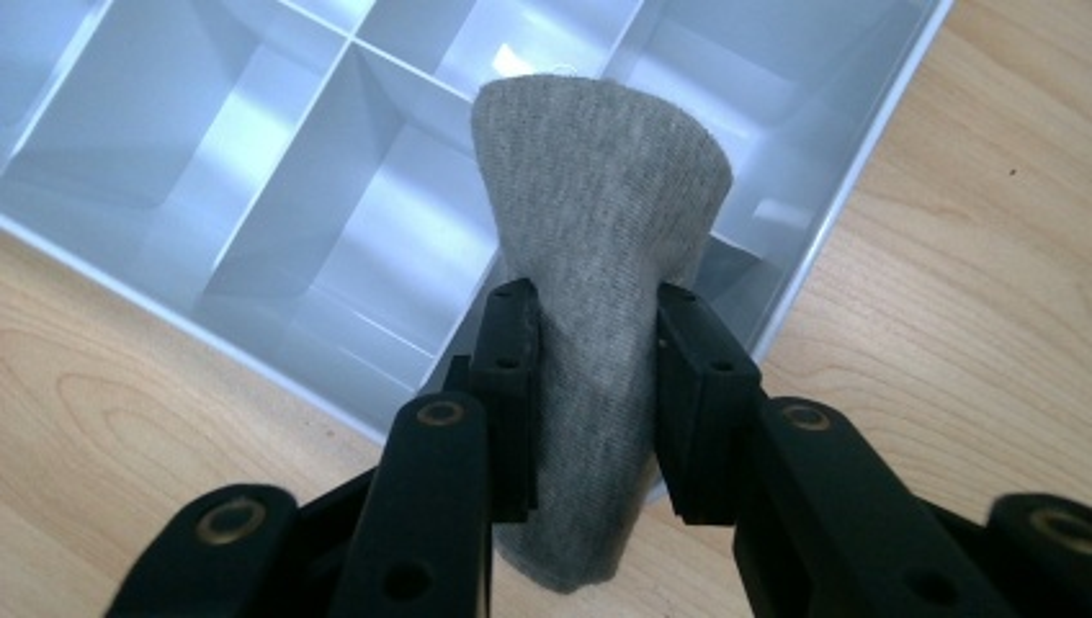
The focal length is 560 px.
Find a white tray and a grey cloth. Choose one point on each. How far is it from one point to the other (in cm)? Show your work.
White tray: pixel (240, 171), depth ≈ 19.9 cm
Grey cloth: pixel (603, 168), depth ≈ 9.0 cm
Gap in the image plane ≈ 12.1 cm
Depth gap = 19.9 − 9.0 = 10.9 cm
Distance = √(gap in the image plane² + depth gap²) = √(12.1² + 10.9²) = 16.3 cm
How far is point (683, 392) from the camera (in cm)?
7.9
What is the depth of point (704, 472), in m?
0.08
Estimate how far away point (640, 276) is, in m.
0.09
